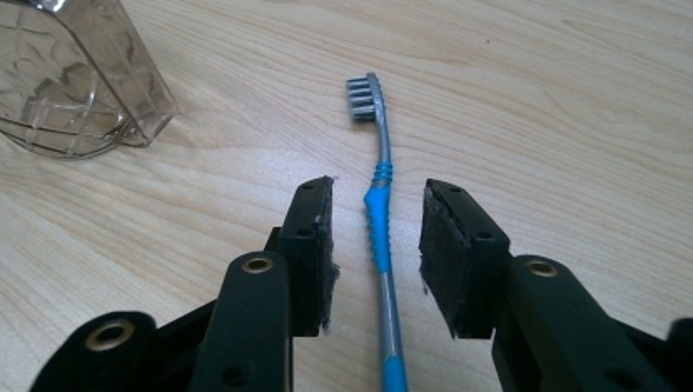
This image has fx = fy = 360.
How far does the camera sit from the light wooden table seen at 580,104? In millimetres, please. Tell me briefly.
That's 193 mm.
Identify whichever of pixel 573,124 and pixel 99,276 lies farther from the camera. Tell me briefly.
The more distant is pixel 573,124.
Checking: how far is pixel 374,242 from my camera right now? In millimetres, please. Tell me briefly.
148 mm.
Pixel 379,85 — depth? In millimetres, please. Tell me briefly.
That's 183 mm.
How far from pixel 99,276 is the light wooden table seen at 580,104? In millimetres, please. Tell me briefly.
Estimated: 247 mm.
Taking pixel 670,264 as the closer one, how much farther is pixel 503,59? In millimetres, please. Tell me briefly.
It's 53 mm farther away.
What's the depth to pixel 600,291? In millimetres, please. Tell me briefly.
Around 149 mm.
